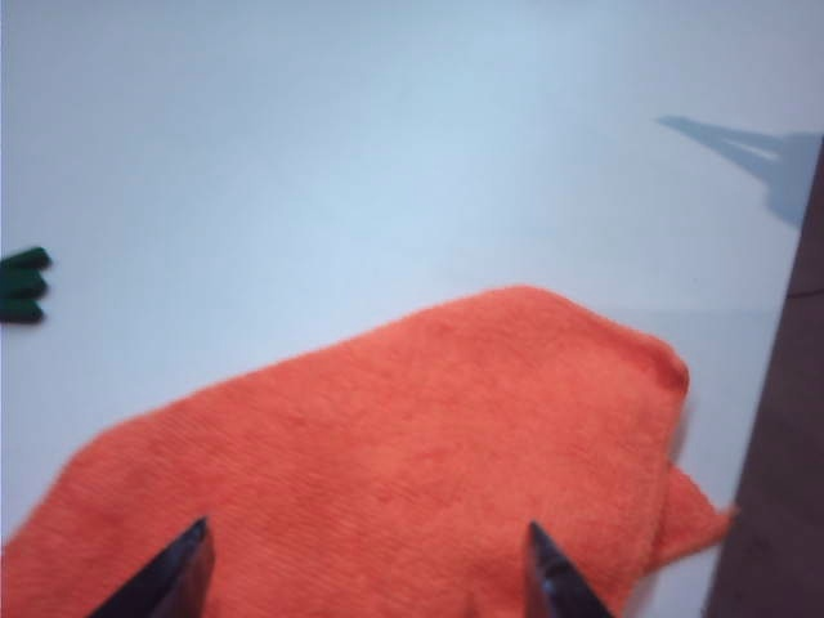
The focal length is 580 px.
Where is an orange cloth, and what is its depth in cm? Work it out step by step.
Pixel: (370, 475)
Opposite edges: (80, 452), (666, 452)
Size in pixels = 666 - 80 = 586 px
Physical size ≈ 16.2 cm
Distance from the camera = focal length × physical size / size in pixels = 580 × 16.2 / 586 = 16.0 cm
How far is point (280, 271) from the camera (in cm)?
22.1
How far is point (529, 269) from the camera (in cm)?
23.0
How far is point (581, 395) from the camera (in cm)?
17.9
